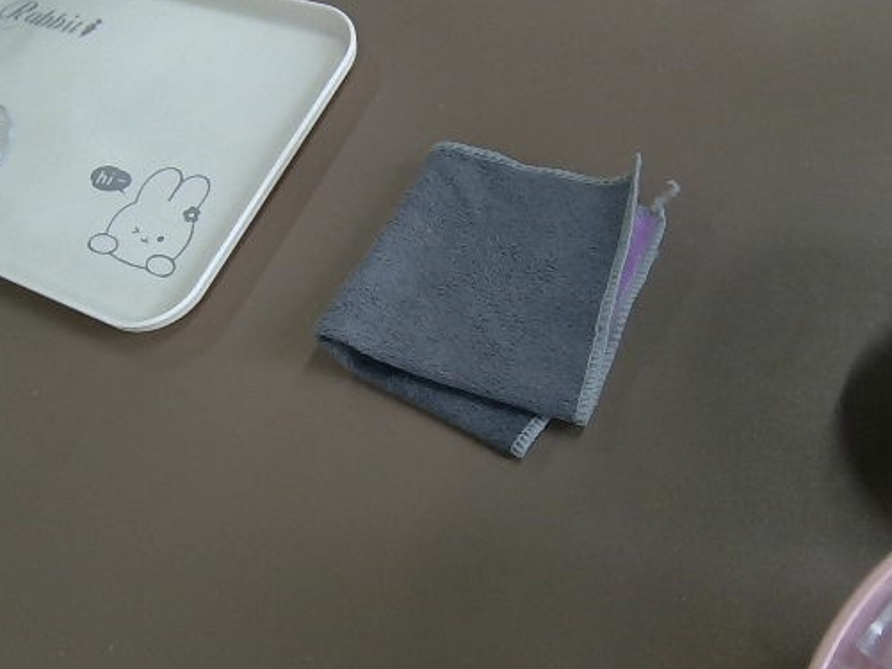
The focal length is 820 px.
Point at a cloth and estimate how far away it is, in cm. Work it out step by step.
Location: (483, 310)
Edge pixels: (398, 213), (620, 330)
Apparent size = sqrt((620 - 398)^2 + (330 - 213)^2) = 251 px
Actual size ≈ 11.8 cm
Depth = focal length * actual size / apparent size = 820 * 11.8 / 251 = 38.5 cm
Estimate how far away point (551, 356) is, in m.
0.350
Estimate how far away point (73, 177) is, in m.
0.471
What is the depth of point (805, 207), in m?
0.364
